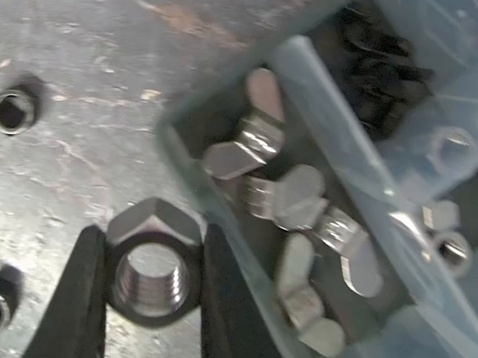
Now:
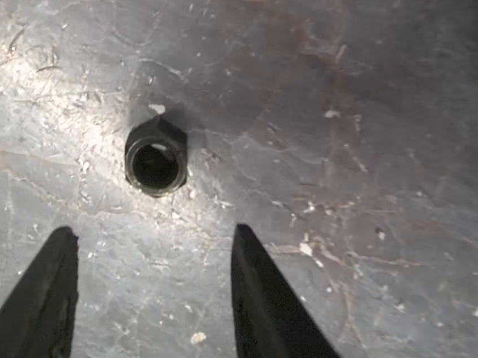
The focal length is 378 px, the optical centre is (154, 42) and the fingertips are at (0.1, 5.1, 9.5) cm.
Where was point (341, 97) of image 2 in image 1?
[115, 243]
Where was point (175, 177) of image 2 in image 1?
[0, 320]
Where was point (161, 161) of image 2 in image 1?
out of view
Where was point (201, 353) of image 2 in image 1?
out of view
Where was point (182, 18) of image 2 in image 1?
[7, 202]
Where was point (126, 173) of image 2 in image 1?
out of view
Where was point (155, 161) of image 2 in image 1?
out of view
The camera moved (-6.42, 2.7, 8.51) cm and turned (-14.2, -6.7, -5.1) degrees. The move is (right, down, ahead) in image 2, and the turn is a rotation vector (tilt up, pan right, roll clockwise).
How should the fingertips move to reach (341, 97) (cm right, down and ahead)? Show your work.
Match in image 1: (115, 243)
Lens distortion: small
With the camera's turn undone = (115, 243) rotated by (14.2, 6.7, 5.1) degrees = (149, 132)
Shift in x = 149 − 341 = -192 px
Pixels from centre = 149 − 154 = -5 px
Depth = (focal length × move right − pixels from centre × move ahead) ÷ shift = (378 × (-6.42) − (-5) × 8.51) ÷ (-192) = (-2426.76 − (-42.55)) ÷ (-192) = -2384.21 ÷ (-192) = 12.4 cm
Right of the camera = (x − centre x) × depth ÷ focal length = (341 − 154) × 12.4 ÷ 378 = 6.1 cm
Down from the camera = (y − centre y) × depth ÷ focal length = (97 − 42) × 12.4 ÷ 378 = 1.8 cm
Offset = (right, down, depth) − fingertips = (6.1, 1.8, 12.4) − (0.1, 5.1, 9.5) = (6.0, -3.3, 2.9) cm
If I closed now, would that point be between the fingertips? no
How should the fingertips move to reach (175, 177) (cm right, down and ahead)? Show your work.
Match in image 1: (0, 320)
Lens distortion: small
With the camera's turn undone = (0, 320) rotated by (14.2, 6.7, 5.1) degrees = (49, 178)
Shift in x = 49 − 175 = -126 px
Pixels from centre = 49 − 154 = -105 px
Depth = (focal length × move right − pixels from centre × move ahead) ÷ shift = (378 × (-6.42) − (-105) × 8.51) ÷ (-126) = (-2426.76 − (-893.55)) ÷ (-126) = -1533.21 ÷ (-126) = 12.2 cm
Right of the camera ≈ 0.7 cm
Down from the camera ≈ 4.1 cm
Offset = (right, down, depth) − fingertips = (0.7, 4.1, 12.2) − (0.1, 5.1, 9.5) = (0.6, -1.0, 2.7) cm
If I closed now, would that point be between the fingertips? no
